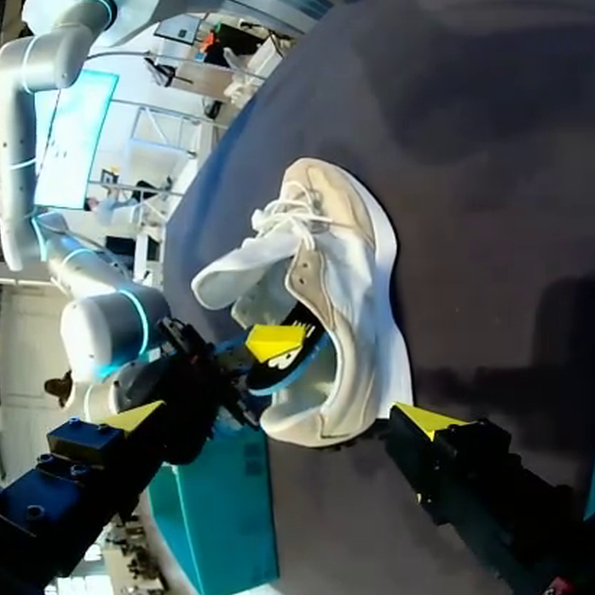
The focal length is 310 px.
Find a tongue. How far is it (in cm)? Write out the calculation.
Pixel: (222, 281)
Edge pixels: (198, 301), (287, 231)
Size in pixels = √((287 − 198)² + (301 − 231)²) = 113 px
Physical size ≈ 8.7 cm
Distance = focal length × physical size / size in pixels = 310 × 8.7 / 113 = 23.9 cm
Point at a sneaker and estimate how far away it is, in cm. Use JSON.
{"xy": [322, 249], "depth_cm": 23.4}
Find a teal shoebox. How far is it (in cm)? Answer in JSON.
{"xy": [210, 503], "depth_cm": 34.4}
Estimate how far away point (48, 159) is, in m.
1.467
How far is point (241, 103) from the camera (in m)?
2.266
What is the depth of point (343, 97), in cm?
33.0
